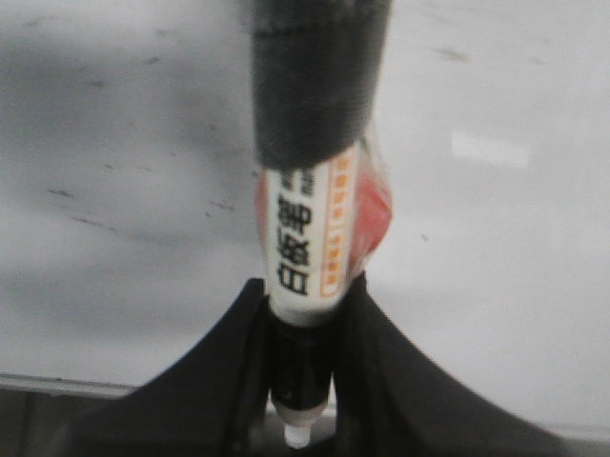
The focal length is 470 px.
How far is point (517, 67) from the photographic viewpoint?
0.329 feet

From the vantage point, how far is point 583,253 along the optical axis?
0.149m

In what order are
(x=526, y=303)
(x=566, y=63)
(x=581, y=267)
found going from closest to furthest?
(x=566, y=63) → (x=581, y=267) → (x=526, y=303)

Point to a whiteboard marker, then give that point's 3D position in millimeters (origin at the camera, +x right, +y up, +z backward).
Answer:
(305,239), at (0, -6, -87)

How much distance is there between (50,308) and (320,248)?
6.45 inches

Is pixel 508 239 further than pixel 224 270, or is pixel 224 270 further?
pixel 224 270

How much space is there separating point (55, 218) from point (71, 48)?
0.219ft

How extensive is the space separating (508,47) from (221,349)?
82mm

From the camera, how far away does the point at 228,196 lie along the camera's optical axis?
13.6cm

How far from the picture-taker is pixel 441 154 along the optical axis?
0.120m

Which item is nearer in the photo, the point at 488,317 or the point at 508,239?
the point at 508,239

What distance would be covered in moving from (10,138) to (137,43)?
51 mm

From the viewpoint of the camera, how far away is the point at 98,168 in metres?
0.131

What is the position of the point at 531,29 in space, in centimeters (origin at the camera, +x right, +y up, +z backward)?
(4.5, 3.5, -9.4)

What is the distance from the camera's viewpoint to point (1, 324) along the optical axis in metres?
0.218

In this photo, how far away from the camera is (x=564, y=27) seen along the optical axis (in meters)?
0.093

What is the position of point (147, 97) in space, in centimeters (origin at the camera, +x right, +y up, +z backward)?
(-3.7, 2.6, -11.0)

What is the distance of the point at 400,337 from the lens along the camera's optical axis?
86 mm
